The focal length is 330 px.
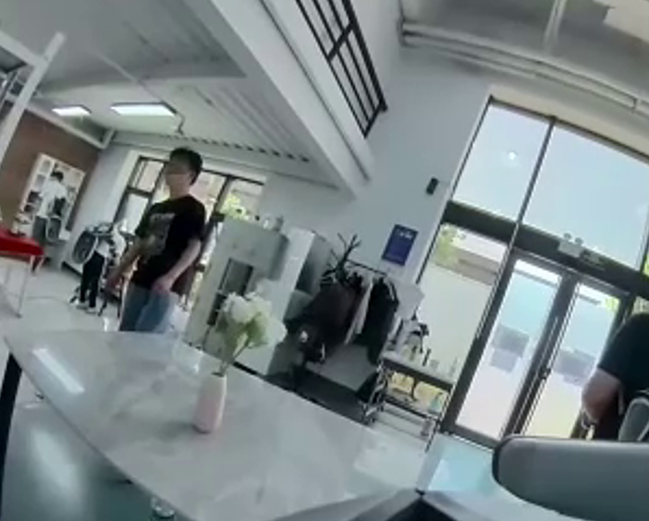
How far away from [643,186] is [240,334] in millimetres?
5010

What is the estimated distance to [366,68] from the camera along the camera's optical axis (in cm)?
375.2

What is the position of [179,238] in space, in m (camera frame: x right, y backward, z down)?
(-0.847, -1.982, -0.142)

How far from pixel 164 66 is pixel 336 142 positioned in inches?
75.23

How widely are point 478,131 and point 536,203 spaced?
128.8cm

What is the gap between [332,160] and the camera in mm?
3489

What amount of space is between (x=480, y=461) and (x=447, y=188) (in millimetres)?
3141

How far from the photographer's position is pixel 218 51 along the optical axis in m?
2.804

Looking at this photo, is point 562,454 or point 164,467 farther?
point 164,467

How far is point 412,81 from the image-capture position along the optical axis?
4405 millimetres

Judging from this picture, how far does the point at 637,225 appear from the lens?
2990mm

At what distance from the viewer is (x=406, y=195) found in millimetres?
3966

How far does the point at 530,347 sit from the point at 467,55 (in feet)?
12.848

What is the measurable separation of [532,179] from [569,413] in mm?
2955

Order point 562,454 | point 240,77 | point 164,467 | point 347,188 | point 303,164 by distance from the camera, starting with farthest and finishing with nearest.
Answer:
point 303,164
point 347,188
point 240,77
point 164,467
point 562,454

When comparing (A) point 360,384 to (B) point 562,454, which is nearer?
(B) point 562,454

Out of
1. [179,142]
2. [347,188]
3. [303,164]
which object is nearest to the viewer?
[347,188]

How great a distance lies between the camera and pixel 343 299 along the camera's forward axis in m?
3.163

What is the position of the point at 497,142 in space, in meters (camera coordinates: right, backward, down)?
(2.189, -3.970, -1.662)

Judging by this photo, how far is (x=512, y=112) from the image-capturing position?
158.10 inches

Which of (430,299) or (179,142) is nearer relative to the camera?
(430,299)

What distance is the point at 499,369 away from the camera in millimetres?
3259

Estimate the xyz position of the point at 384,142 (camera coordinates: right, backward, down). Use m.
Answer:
(0.726, -4.284, -1.555)
